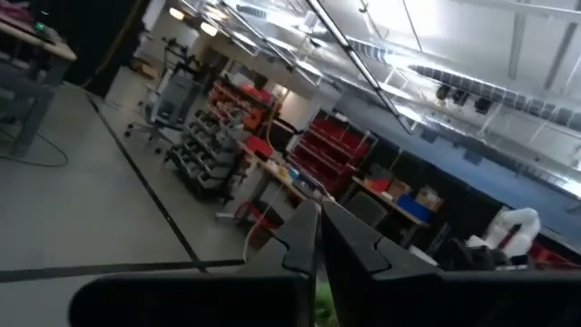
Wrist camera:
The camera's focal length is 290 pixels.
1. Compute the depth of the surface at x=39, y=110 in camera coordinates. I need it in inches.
85.0in
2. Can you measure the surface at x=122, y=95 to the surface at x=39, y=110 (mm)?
2678mm
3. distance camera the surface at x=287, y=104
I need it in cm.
535.6cm
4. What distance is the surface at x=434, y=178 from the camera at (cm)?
477.9cm
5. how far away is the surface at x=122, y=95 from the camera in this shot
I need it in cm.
461.1cm
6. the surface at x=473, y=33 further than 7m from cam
no
